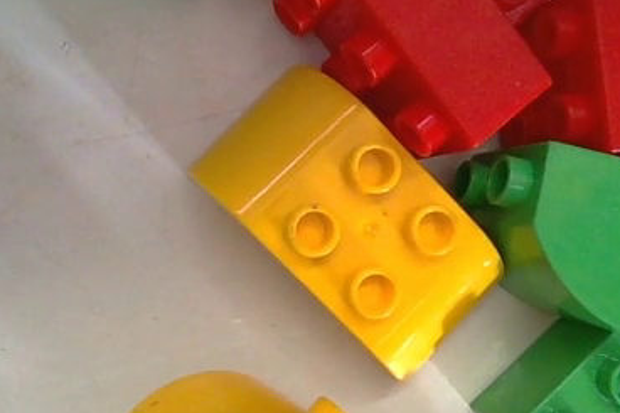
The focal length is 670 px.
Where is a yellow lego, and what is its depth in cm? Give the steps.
Pixel: (309, 171)
Edges: (248, 112), (459, 318)
Apparent size = √((459 - 248)² + (318 - 112)²) = 295 px
Real size ≈ 5.8 cm
Distance from the camera = focal length × real size / apparent size = 670 × 5.8 / 295 = 13.2 cm
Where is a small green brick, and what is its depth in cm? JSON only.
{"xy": [609, 407], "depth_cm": 13.1}
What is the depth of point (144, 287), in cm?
13.6
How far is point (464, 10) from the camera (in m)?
0.112
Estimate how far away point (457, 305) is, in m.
0.129
